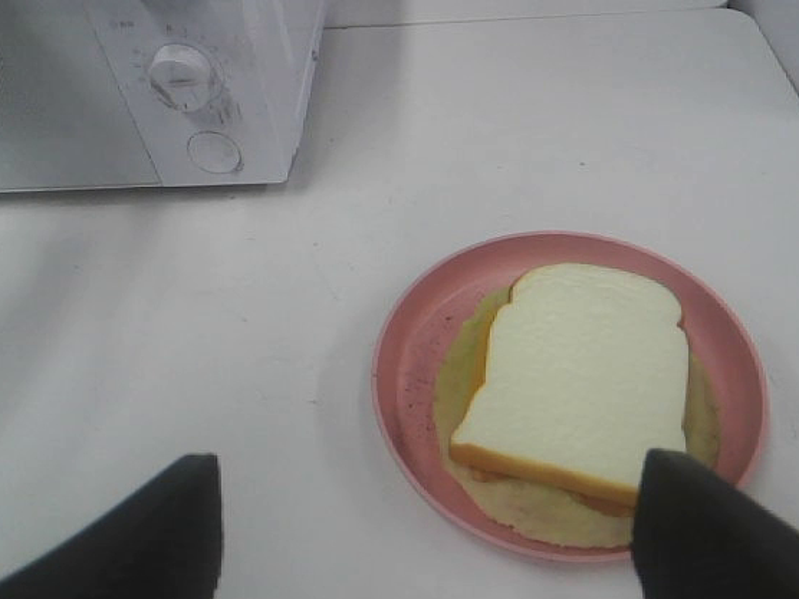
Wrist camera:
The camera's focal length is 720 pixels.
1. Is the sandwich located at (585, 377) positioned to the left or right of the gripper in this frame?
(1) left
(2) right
(2)
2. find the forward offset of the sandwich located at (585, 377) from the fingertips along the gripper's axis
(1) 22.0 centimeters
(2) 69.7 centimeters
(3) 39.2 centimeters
(1)
